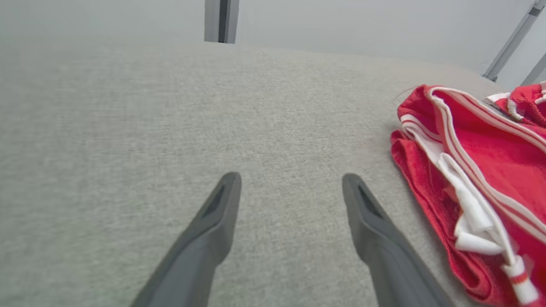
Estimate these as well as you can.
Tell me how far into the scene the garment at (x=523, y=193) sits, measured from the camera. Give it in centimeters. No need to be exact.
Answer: Maybe 15 centimeters.
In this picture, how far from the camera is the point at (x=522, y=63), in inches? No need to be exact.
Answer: Close to 39 inches.
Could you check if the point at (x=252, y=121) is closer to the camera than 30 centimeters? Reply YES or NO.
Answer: YES.
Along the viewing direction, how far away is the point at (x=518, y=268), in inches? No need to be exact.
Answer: About 5 inches from the camera.
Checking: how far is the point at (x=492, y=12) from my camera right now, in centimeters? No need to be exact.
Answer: It's roughly 81 centimeters from the lens.
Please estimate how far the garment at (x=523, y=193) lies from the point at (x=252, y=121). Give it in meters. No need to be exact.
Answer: About 0.18 meters, straight-line.
